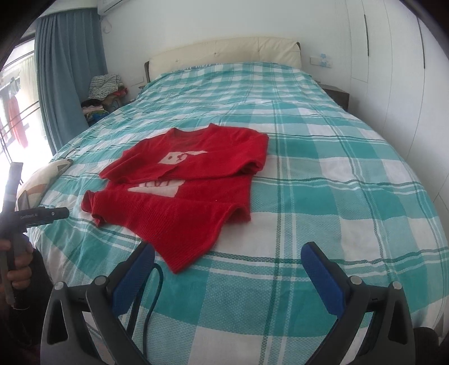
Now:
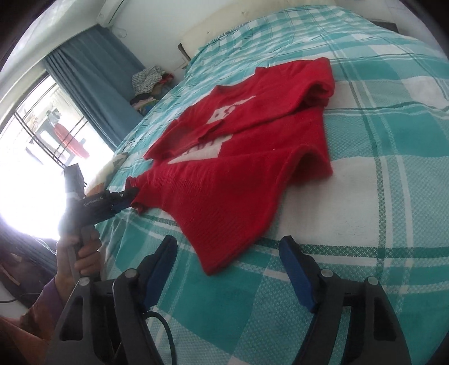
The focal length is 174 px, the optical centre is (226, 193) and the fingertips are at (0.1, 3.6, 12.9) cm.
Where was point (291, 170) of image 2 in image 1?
[227, 217]
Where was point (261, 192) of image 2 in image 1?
[208, 225]
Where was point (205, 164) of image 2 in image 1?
[168, 201]
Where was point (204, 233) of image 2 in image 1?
[169, 248]
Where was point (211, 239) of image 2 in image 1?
[174, 252]
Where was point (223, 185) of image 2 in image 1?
[183, 219]
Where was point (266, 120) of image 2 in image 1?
[212, 177]
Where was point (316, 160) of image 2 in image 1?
[242, 211]
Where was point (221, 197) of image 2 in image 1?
[181, 226]
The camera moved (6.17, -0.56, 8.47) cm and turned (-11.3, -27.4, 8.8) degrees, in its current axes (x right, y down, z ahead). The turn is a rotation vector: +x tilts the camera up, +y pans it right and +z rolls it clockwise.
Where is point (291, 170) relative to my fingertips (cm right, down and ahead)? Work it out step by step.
Same point in image 1: (227, 217)
Lens distortion: too large to triangulate
Depth ≈ 11.6 cm
Right of the camera ≈ 4.5 cm
Down from the camera ≈ -1.6 cm
From the fingertips = (right, down, depth) − fingertips = (4.5, -1.6, 11.6) − (0.1, 3.6, 12.9) = (4.4, -5.2, -1.3) cm
Between the fingers? no
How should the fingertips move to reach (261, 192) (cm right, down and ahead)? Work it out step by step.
Same point in image 1: (208, 225)
Lens distortion: small
With the camera's turn undone = (208, 225) rotated by (11.3, 27.4, -8.8) degrees = (297, 187)
Parallax in x = 297 − 261 = 36 px
Pixels from centre = 297 − 226 = 71 px
Depth = (focal length × move right − pixels from centre × move ahead) / parallax = (174 × 6.17 − 71 × 8.47) / 36 = (1073.58 − 601.37) / 36 = 472.21 / 36 = 13.1 cm
Right of the camera = (x − centre x) × depth / focal length = (261 − 226) × 13.1 / 174 = 2.6 cm
Down from the camera = (y − centre y) × depth / focal length = (192 − 193) × 13.1 / 174 = -0.1 cm
From the fingertips = (right, down, depth) − fingertips = (2.6, -0.1, 13.1) − (0.1, 3.6, 12.9) = (2.5, -3.7, 0.2) cm
Between the fingers? no
